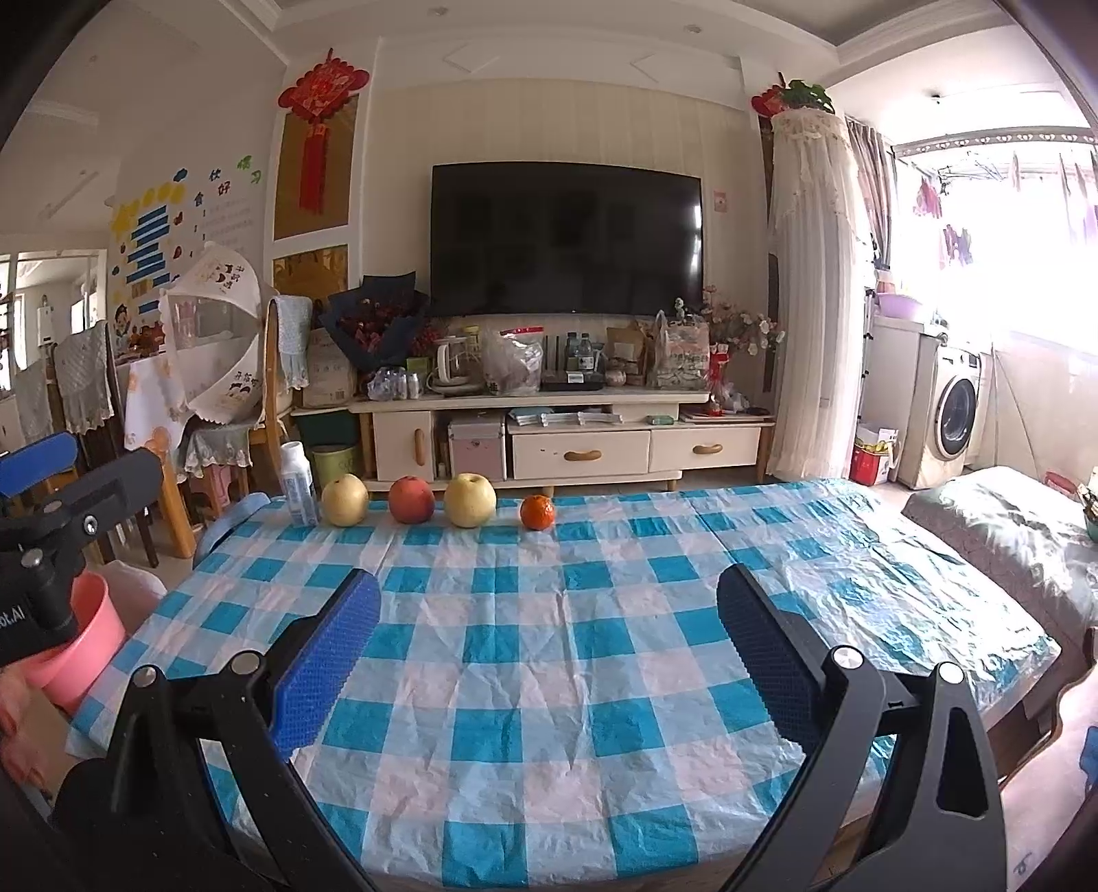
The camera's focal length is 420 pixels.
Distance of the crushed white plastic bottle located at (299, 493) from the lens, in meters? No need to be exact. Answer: about 0.58 meters
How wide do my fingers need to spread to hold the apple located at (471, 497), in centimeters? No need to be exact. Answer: about 8 centimeters
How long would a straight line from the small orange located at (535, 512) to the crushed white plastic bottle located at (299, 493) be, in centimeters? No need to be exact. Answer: about 38 centimeters
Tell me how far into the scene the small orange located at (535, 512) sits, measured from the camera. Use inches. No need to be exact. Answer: about 24 inches
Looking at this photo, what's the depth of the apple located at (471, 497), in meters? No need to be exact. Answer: about 0.60 meters
